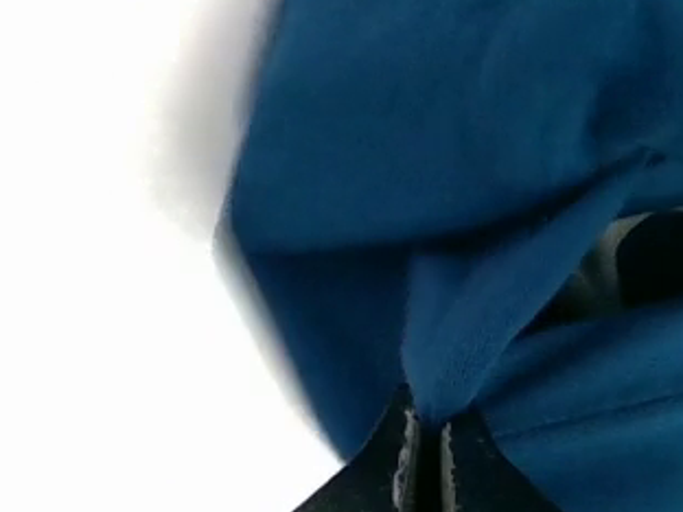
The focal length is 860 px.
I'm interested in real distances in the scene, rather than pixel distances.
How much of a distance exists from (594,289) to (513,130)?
39 mm

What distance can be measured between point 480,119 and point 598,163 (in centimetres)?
2.5

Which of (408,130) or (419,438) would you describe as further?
(408,130)

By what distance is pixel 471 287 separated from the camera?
0.538 feet

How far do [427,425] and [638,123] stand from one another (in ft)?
0.260

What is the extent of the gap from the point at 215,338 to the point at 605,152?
10.3 centimetres

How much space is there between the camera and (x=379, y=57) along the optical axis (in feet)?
0.574

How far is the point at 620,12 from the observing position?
0.523 feet

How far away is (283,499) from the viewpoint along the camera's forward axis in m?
0.220

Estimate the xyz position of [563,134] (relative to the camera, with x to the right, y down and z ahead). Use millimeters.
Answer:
(44, -24, 166)

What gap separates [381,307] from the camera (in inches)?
7.30

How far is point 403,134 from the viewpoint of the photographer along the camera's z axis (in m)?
0.176

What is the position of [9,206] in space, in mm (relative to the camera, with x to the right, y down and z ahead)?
(-76, -11, 209)

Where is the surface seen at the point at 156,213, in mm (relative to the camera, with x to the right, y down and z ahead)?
(-43, -10, 208)

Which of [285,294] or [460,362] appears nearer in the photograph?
[460,362]

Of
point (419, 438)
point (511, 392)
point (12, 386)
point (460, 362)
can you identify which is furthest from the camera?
point (12, 386)

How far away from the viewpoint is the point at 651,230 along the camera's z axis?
0.180 metres

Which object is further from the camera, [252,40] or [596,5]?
[252,40]

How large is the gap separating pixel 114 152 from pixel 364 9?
69mm

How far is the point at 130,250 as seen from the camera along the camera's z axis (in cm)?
21.0

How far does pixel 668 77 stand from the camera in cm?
15.9

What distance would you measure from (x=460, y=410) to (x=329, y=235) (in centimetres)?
6.4

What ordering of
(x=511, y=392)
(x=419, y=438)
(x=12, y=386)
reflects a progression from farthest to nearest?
(x=12, y=386) > (x=511, y=392) > (x=419, y=438)
